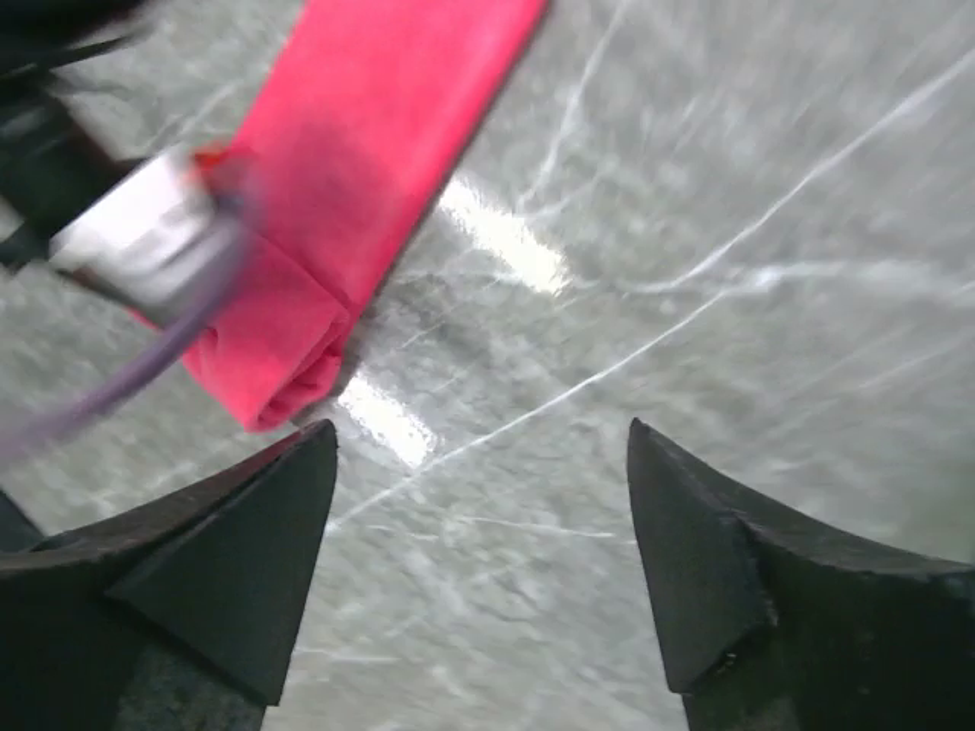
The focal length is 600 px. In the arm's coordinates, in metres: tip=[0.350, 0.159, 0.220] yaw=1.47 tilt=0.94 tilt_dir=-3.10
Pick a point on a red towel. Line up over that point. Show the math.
Red towel: at (377, 92)
Spot straight below the gripper: (562, 413)
Offset right in the picture ≈ -0.113 m
Offset up in the picture ≈ 0.201 m
Picture right, in the arm's axes = (cos(yaw), sin(yaw)) = (cos(1.47), sin(1.47)) = (0.101, 0.995)
Picture up, in the arm's axes = (-sin(yaw), cos(yaw)) = (-0.995, 0.101)
Move = offset right × picture right + offset up × picture up = -0.113 × (0.101, 0.995) + 0.201 × (-0.995, 0.101) = (-0.211, -0.092) m
Target = tip + move = (0.350, 0.159) + (-0.211, -0.092) = (0.139, 0.067) m
Distance to move = √((-0.211)² + (-0.092)²) = 0.230 m
Already lined up (within 0.02 m)? 0.230 ≥ 0.02, so no
